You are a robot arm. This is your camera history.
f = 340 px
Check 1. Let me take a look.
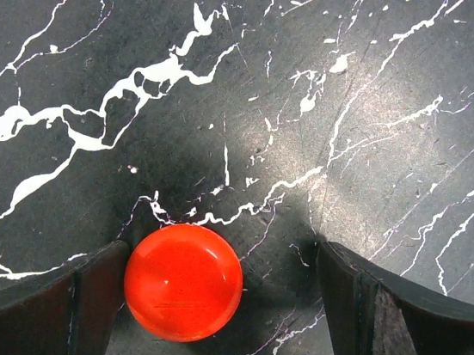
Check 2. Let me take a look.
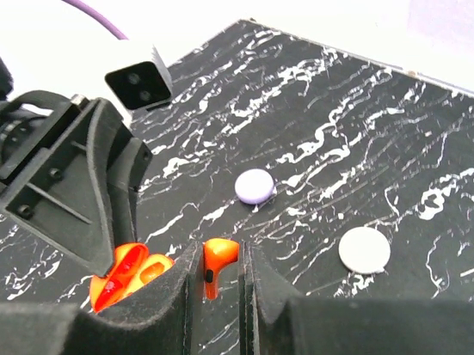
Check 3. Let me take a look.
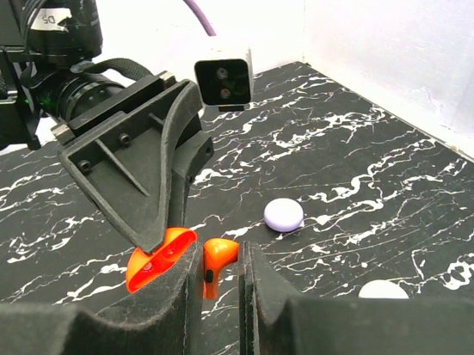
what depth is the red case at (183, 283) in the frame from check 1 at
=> Around 133 mm
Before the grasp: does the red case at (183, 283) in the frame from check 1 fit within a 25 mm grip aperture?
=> No
